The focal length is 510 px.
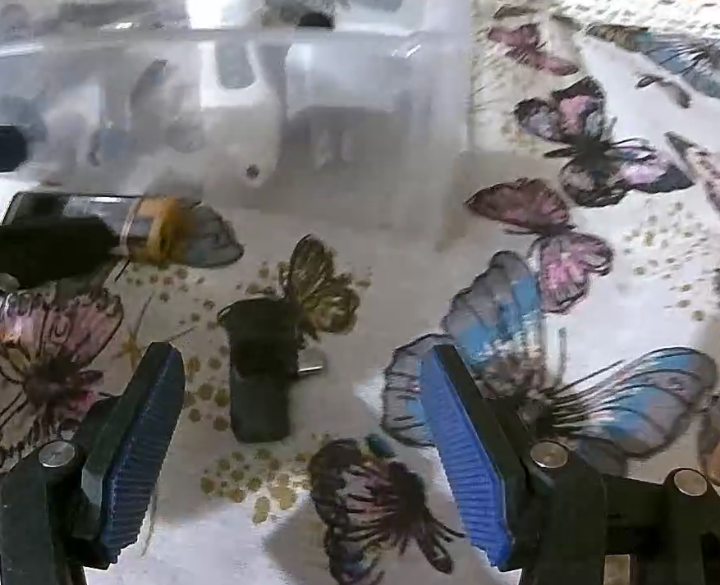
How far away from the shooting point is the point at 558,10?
258 millimetres

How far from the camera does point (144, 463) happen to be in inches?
3.25

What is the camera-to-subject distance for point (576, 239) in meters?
0.17

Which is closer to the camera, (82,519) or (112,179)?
(82,519)

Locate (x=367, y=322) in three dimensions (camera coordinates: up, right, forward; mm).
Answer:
(-9, 2, 152)

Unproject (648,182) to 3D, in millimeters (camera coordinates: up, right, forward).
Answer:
(41, 119, 179)

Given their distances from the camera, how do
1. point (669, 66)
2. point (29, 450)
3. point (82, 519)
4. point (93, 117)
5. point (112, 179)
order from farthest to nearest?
point (669, 66) → point (112, 179) → point (93, 117) → point (29, 450) → point (82, 519)

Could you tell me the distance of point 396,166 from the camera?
0.14 meters

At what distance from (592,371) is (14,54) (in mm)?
210

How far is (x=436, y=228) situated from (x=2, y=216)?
0.18 metres

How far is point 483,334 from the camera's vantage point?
0.15 m

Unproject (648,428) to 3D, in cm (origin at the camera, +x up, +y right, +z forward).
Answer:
(-3.5, 7.1, 10.7)

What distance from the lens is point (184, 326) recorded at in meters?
0.15

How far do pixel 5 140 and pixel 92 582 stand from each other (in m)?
0.16

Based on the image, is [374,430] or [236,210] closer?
[374,430]

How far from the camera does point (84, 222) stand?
12.3 cm

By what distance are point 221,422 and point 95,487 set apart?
0.223ft

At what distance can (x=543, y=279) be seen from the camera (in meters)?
0.16

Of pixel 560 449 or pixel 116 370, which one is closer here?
pixel 560 449

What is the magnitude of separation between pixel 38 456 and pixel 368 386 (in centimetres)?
9.0

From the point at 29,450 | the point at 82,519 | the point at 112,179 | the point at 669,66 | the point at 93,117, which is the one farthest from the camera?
the point at 669,66

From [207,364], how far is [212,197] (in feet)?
0.21

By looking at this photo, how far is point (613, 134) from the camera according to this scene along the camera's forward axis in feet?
0.64
